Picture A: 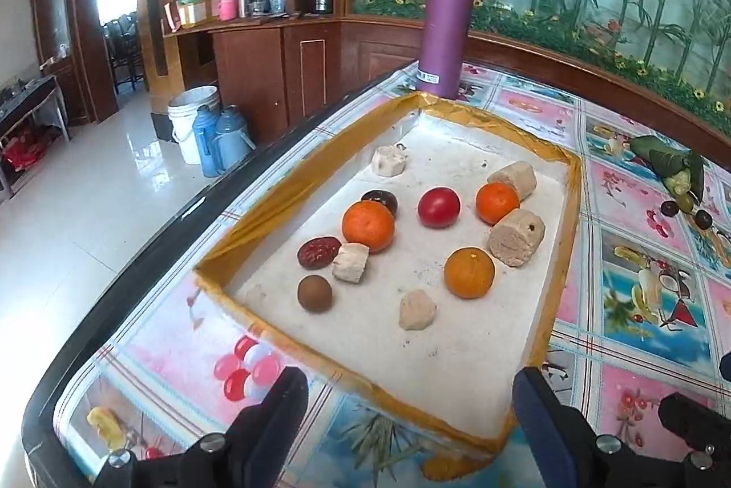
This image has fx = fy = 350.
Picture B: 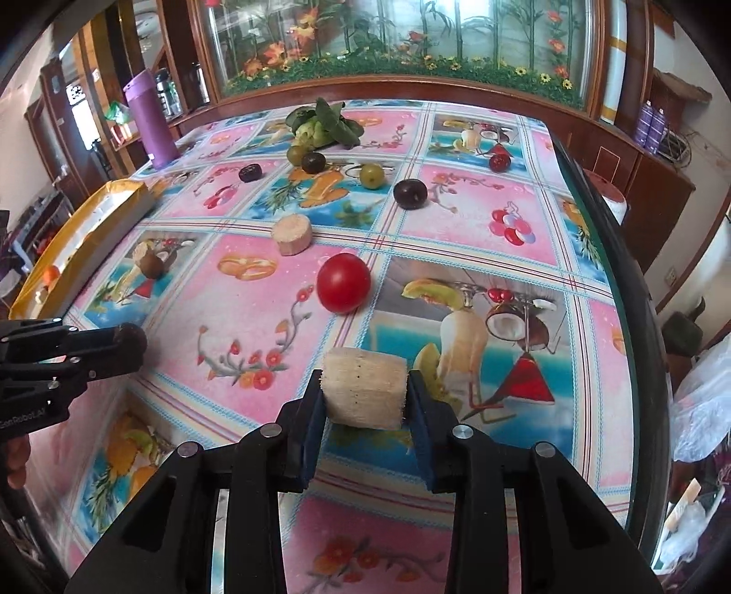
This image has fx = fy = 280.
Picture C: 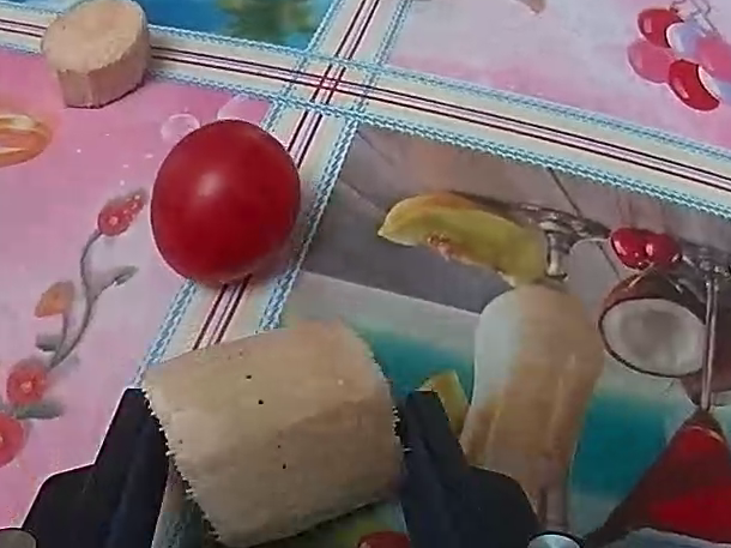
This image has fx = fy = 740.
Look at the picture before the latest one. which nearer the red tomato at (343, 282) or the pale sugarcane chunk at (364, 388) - the pale sugarcane chunk
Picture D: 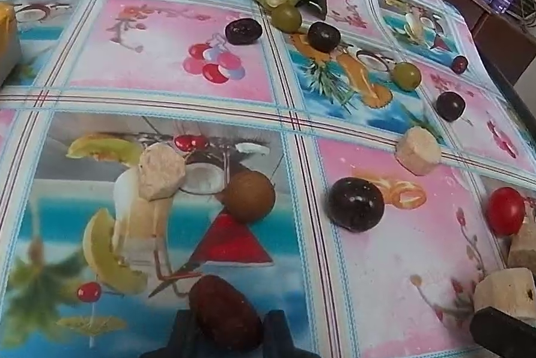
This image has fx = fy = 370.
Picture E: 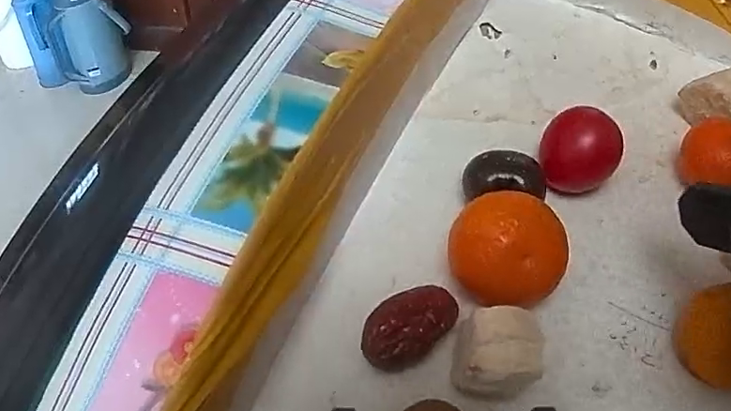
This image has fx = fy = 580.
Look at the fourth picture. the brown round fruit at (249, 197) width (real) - 2.2 cm
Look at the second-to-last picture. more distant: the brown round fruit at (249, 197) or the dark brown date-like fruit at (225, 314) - the brown round fruit
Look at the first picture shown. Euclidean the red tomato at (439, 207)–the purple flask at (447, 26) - 30.4 cm
